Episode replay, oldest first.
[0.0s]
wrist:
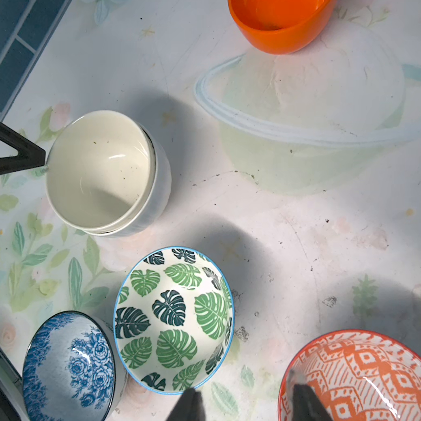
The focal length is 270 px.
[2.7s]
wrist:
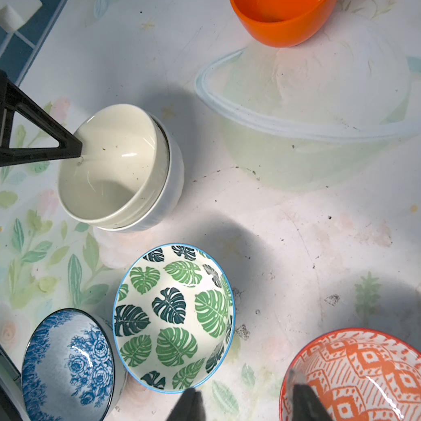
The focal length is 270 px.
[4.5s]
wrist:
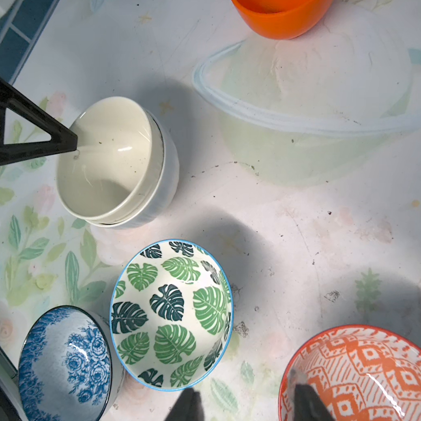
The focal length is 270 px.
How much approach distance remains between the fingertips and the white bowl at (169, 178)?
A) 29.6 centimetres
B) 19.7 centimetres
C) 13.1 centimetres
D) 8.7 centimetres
B
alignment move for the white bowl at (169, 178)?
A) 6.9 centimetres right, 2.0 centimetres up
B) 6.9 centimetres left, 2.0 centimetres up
B
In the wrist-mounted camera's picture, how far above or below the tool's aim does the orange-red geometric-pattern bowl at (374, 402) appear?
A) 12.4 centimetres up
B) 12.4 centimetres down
B
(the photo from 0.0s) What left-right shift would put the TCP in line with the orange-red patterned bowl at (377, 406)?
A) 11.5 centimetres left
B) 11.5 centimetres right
B
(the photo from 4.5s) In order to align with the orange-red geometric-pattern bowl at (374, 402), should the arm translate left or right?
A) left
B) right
B
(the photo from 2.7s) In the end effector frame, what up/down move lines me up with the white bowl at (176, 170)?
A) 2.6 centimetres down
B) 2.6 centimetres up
B
